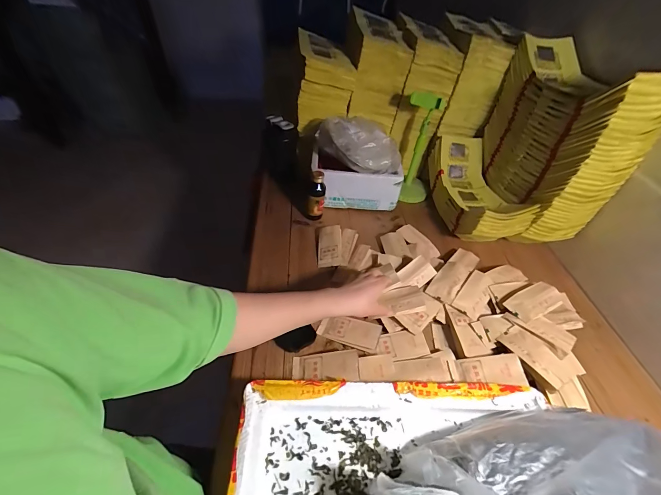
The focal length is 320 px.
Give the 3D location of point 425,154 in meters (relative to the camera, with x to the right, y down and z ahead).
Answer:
(0.289, -0.283, 0.958)

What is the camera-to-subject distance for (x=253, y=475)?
39.4cm

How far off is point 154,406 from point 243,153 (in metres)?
1.376

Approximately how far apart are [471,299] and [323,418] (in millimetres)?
362

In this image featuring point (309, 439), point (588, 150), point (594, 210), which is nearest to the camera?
point (309, 439)

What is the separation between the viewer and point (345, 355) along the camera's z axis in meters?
0.514

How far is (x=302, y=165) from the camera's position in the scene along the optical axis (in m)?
1.025

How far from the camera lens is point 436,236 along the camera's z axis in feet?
2.692

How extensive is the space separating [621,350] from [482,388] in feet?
1.154

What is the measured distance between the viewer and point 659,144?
0.578 m

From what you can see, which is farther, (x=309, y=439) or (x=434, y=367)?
(x=434, y=367)

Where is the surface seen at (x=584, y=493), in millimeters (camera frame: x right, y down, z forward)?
(265, 258, 330)

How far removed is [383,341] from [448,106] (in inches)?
25.71

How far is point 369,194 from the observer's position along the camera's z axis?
807 mm

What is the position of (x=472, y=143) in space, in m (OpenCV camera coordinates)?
(0.401, -0.294, 0.889)

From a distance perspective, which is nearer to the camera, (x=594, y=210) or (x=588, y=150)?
(x=588, y=150)

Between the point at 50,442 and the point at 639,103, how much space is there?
824 mm

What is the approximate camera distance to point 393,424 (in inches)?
18.17

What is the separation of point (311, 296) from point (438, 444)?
0.258 m

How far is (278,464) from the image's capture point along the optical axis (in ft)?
1.358

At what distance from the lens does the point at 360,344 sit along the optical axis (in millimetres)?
551

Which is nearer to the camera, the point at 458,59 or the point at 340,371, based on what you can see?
the point at 340,371

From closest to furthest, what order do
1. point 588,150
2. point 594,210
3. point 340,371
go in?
point 340,371 < point 588,150 < point 594,210
